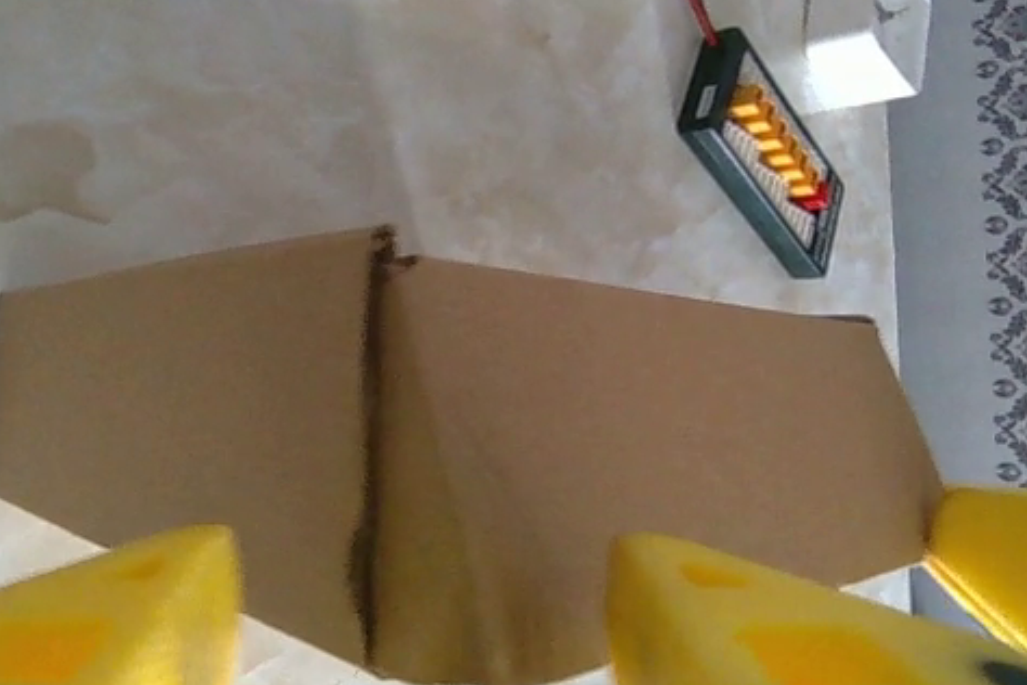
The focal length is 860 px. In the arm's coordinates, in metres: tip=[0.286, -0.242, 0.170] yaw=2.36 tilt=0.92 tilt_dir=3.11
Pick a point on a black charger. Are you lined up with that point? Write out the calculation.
Black charger: pixel (759, 152)
Going straight down, the gripper lands at: (382, 561)
Gap right in the picture ≈ 0.361 m
Gap up in the picture ≈ 0.132 m
Picture right, in the arm's axes = (cos(yaw), sin(yaw)) = (cos(2.36), sin(2.36)) = (-0.710, 0.704)
Picture up, in the arm's axes = (-sin(yaw), cos(yaw)) = (-0.704, -0.710)
Move = gap right × picture right + gap up × picture up = 0.361 × (-0.710, 0.704) + 0.132 × (-0.704, -0.710) = (-0.349, 0.160) m
Target = tip + move = (0.286, -0.242) + (-0.349, 0.160) = (-0.063, -0.082) m
Distance to move = √((-0.349)² + 0.160²) = 0.384 m
Lined up (within 0.02 m)? 0.384 ≥ 0.02, so no
